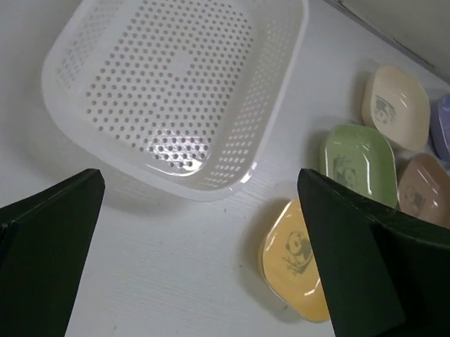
Prompt: Question for the scene: gripper goes 10 centimeters ahead in its facing direction — is the yellow plate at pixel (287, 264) still beyond it?
Response: no

Prompt: Checking alignment with the yellow plate: does the arm go left or right?
Response: right

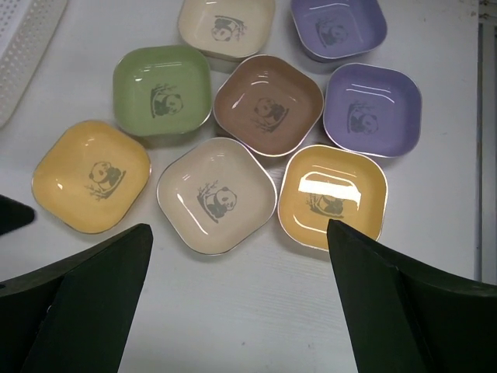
Prompt: Question for the scene: gripper goes 80 centimeters ahead in its facing direction — is the brown plate at pixel (268, 105) still beyond it?
Response: no

Prompt: Checking alignment with the brown plate at pixel (268, 105): does the arm go left or right?
Response: right

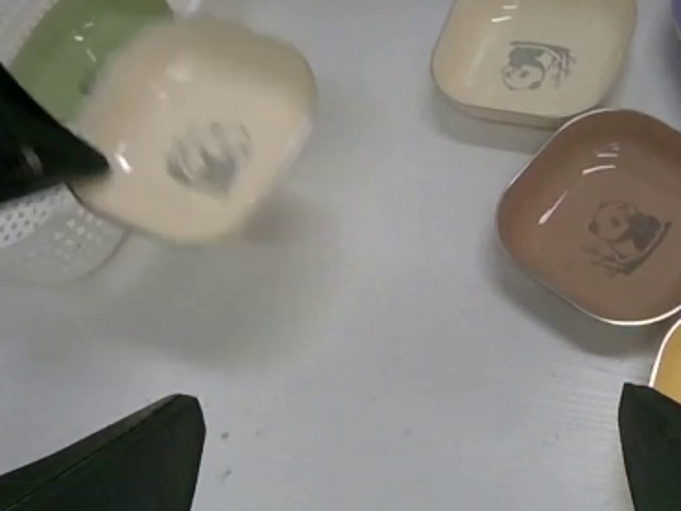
Prompt: Question for the scene: gripper goes 20 centimeters ahead in its facing direction — is the cream panda plate at pixel (200, 111) still beyond it?
Response: yes

Prompt: Checking alignment with the cream panda plate at pixel (200, 111): does the arm go left or right?
Response: left

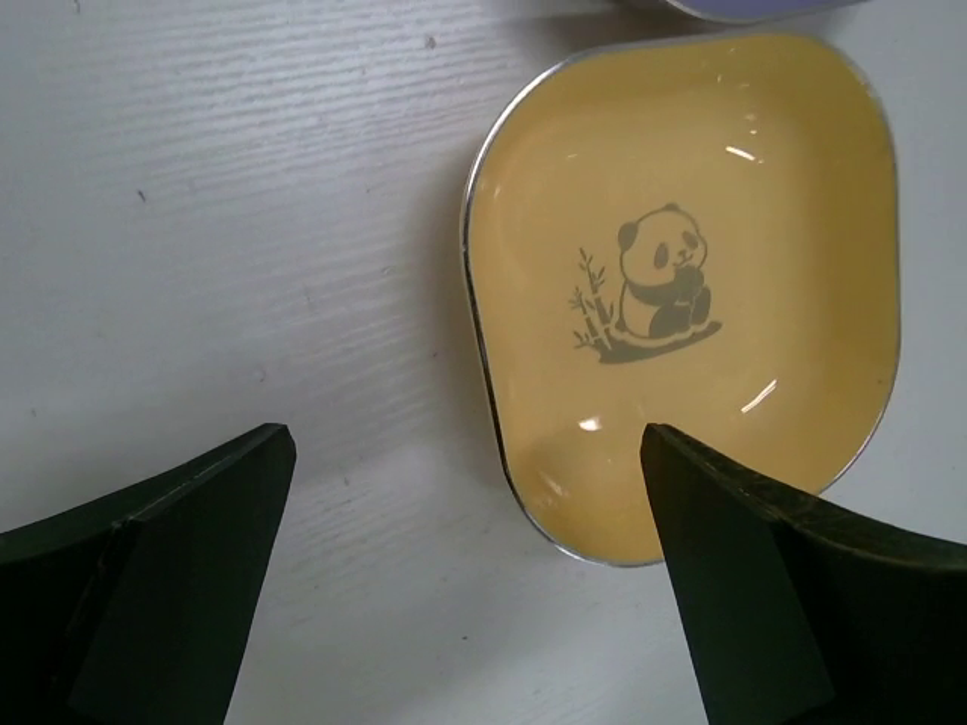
Prompt: Question for the scene: gripper goes 10 centimeters ahead in its facing direction — is the yellow plate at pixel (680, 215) still beyond it?
Response: no

Prompt: Checking alignment with the yellow plate: does the arm go left or right?
Response: right

